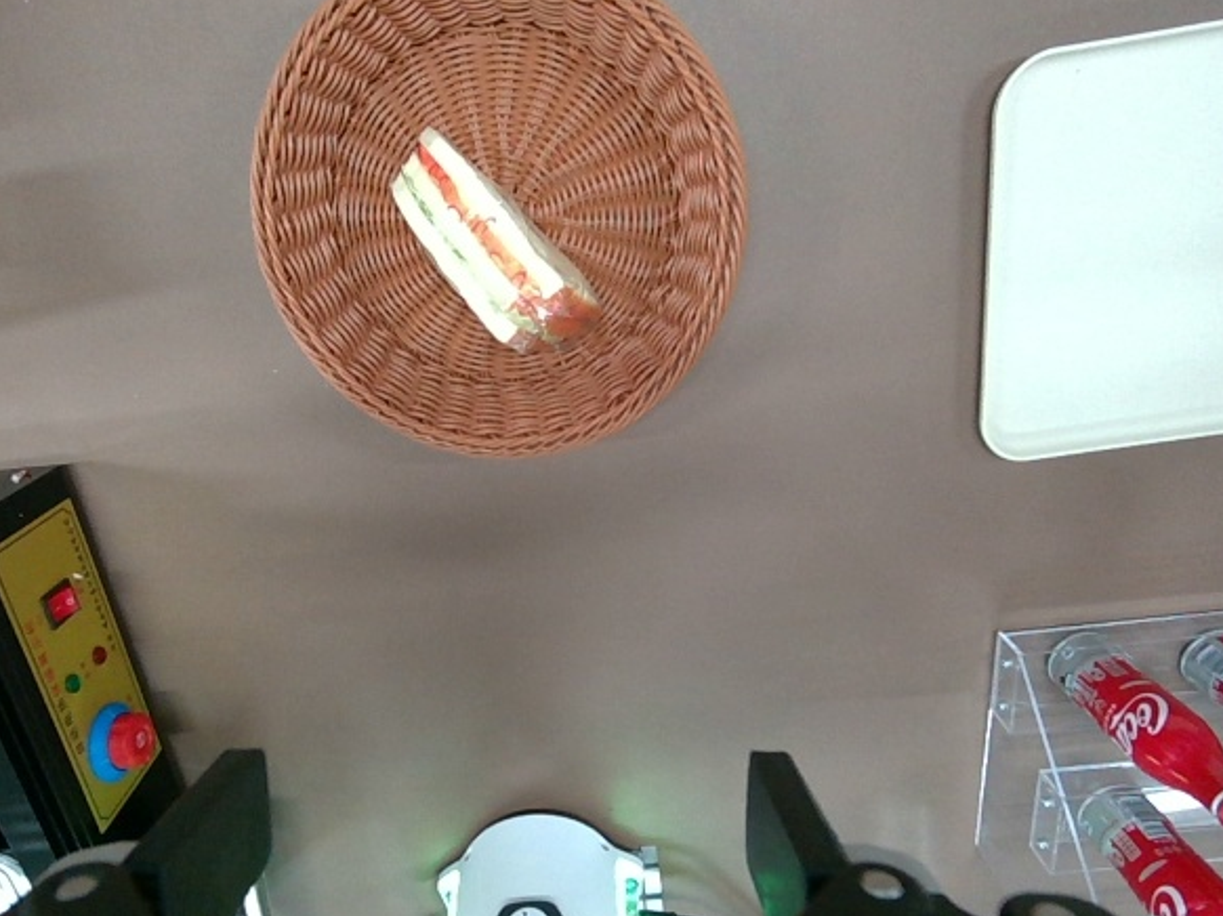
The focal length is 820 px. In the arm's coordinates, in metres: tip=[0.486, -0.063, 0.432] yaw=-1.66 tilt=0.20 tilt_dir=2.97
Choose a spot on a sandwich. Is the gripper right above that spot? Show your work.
Sandwich: at (494, 246)
Spot straight below the gripper: (562, 360)
Gap right in the picture ≈ -0.032 m
Gap up in the picture ≈ 0.079 m
Picture right, in the arm's axes = (cos(yaw), sin(yaw)) = (cos(-1.66), sin(-1.66)) = (-0.089, -0.996)
Picture up, in the arm's axes = (-sin(yaw), cos(yaw)) = (0.996, -0.089)
Move = gap right × picture right + gap up × picture up = -0.032 × (-0.089, -0.996) + 0.079 × (0.996, -0.089) = (0.082, 0.025) m
New position = tip + move = (0.486, -0.063) + (0.082, 0.025) = (0.568, -0.038) m
Length of the move = √(0.082² + 0.025²) = 0.086 m
Lined up (within 0.02 m)? 0.086 ≥ 0.02, so no
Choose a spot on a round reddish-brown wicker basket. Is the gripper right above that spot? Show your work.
Round reddish-brown wicker basket: at (351, 335)
Spot straight below the gripper: (562, 360)
Gap right in the picture ≈ -0.136 m
Gap up in the picture ≈ 0.022 m
Picture right, in the arm's axes = (cos(yaw), sin(yaw)) = (cos(-1.66), sin(-1.66)) = (-0.089, -0.996)
Picture up, in the arm's axes = (-sin(yaw), cos(yaw)) = (0.996, -0.089)
Move = gap right × picture right + gap up × picture up = -0.136 × (-0.089, -0.996) + 0.022 × (0.996, -0.089) = (0.034, 0.133) m
New position = tip + move = (0.486, -0.063) + (0.034, 0.133) = (0.520, 0.070) m
Length of the move = √(0.034² + 0.133²) = 0.137 m
Lined up (within 0.02 m)? 0.137 ≥ 0.02, so no
